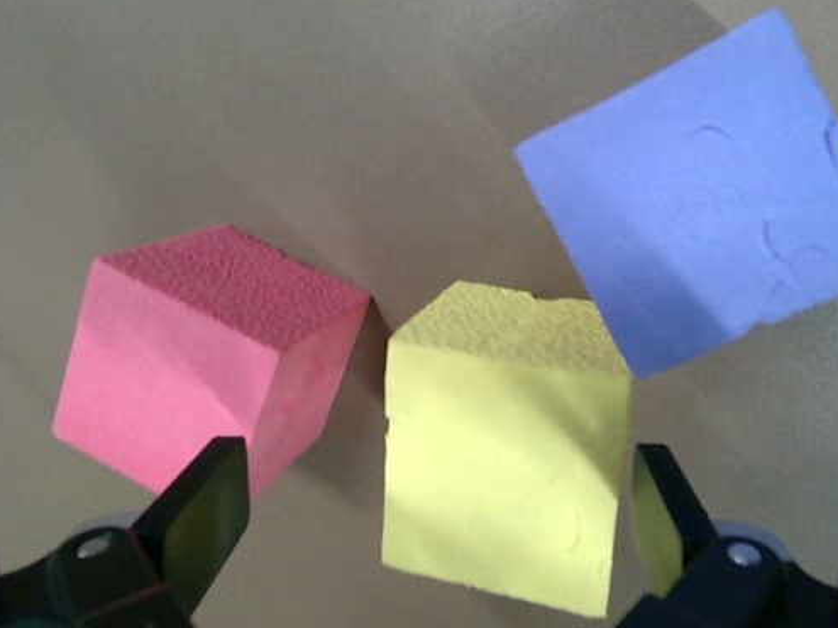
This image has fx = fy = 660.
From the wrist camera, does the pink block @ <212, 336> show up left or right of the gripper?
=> left
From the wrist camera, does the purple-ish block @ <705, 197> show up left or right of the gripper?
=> right
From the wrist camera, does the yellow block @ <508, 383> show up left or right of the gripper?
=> right
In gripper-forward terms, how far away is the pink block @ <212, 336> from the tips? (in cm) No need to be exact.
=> 1
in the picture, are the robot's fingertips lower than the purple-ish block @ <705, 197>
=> yes
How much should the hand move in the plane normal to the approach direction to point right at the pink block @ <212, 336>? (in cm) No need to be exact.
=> 6 to the left, 3 up
